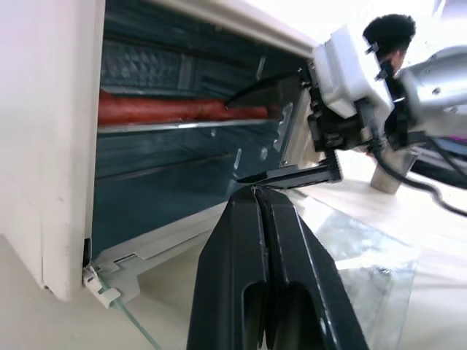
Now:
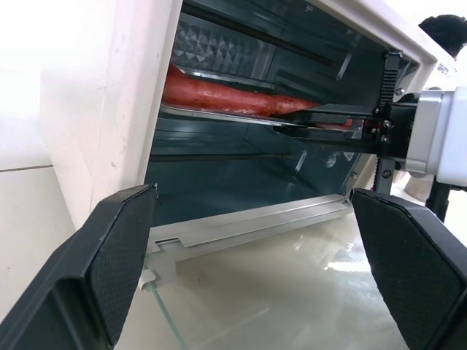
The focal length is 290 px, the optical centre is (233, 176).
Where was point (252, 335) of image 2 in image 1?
out of view
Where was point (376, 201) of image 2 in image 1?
on the gripper
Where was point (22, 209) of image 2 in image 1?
out of view
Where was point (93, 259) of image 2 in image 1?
on the gripper
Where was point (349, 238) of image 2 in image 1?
hidden
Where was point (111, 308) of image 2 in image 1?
on the gripper
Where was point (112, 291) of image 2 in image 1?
on the gripper
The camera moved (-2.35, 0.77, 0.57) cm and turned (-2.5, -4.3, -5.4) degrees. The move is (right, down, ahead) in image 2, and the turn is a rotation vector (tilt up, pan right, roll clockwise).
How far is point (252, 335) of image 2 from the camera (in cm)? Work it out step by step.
Same point in image 1: out of view, so can't triangulate
Depth ≈ 18.7 cm
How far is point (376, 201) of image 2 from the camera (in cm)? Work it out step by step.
Same point in image 1: it moves with the camera, so can't triangulate
Depth ≈ 8.7 cm
